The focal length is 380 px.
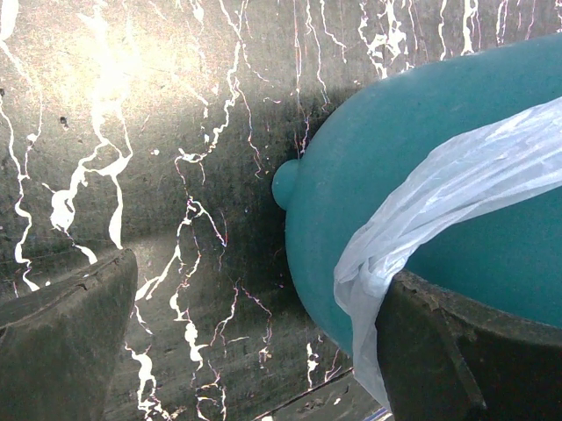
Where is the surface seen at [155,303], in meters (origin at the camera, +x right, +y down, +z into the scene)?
(-0.076, 0.056, 0.224)

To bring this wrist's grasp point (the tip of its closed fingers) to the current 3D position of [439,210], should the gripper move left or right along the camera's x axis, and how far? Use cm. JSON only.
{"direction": "right", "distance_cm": 5.8}

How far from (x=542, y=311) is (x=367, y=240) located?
0.052m

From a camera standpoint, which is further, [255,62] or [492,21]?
[492,21]

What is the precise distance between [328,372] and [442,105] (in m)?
0.249

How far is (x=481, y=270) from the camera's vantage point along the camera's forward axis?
0.124 metres

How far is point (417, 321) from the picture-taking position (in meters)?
0.101

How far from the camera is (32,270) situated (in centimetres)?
18.3

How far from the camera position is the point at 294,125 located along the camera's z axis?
0.857 feet

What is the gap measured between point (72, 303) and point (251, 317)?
185mm

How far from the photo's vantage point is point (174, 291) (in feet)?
0.754

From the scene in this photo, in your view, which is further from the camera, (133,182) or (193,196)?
(193,196)

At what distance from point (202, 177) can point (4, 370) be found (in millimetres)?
170

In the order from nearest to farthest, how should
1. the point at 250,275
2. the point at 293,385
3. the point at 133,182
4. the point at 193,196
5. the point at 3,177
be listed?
1. the point at 3,177
2. the point at 133,182
3. the point at 193,196
4. the point at 250,275
5. the point at 293,385

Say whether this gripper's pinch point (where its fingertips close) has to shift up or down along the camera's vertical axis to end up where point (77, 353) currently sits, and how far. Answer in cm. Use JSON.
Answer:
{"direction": "down", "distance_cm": 1.9}

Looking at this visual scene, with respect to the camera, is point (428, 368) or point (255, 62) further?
point (255, 62)

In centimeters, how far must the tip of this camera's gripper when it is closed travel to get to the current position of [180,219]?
9.0

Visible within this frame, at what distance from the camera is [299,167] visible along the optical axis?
0.239 m

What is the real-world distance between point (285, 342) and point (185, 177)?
0.151 meters

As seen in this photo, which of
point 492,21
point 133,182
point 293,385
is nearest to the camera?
point 133,182

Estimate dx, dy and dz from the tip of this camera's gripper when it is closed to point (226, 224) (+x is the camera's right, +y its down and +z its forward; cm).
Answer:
(-2.2, -1.0, 9.5)

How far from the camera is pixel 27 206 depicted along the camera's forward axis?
177 millimetres

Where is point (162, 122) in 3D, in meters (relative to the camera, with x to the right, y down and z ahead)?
(-0.067, -0.050, 0.209)

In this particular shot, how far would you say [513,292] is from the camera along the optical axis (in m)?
0.118

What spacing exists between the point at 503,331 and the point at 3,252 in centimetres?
20.3

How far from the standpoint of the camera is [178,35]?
0.206 meters

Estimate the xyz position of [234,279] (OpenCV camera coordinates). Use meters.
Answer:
(-0.032, 0.046, 0.254)
